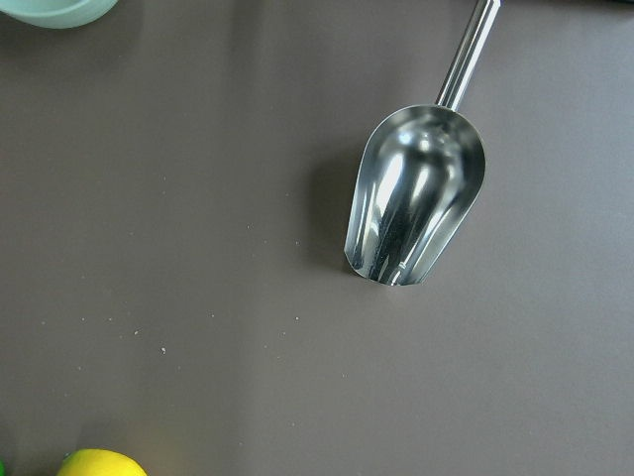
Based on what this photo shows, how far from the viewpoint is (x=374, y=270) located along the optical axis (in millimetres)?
387

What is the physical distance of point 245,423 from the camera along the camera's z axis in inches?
14.99

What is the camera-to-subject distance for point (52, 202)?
15.34 inches

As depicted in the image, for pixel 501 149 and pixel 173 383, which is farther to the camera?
pixel 501 149

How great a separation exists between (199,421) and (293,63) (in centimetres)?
31.8

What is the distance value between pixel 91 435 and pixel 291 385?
169 millimetres

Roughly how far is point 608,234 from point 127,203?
423 millimetres

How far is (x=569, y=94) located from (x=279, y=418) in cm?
38.4

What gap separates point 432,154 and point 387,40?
0.116 m

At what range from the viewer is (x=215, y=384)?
0.383 metres

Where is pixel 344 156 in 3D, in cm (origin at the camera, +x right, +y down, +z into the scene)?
(2.3, -7.1, 40.3)

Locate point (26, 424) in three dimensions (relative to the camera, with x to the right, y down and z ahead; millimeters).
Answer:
(-240, 154, 374)

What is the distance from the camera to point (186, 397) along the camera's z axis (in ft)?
1.249

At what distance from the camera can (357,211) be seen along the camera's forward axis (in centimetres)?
37.3

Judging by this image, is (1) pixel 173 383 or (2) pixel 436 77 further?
(2) pixel 436 77

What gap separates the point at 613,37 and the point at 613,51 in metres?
0.013

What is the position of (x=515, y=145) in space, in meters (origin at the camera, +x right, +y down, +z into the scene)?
(0.177, -0.082, 0.410)

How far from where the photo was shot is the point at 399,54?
41.2cm

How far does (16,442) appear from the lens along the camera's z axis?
37.2cm

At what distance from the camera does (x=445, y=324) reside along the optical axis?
0.394m
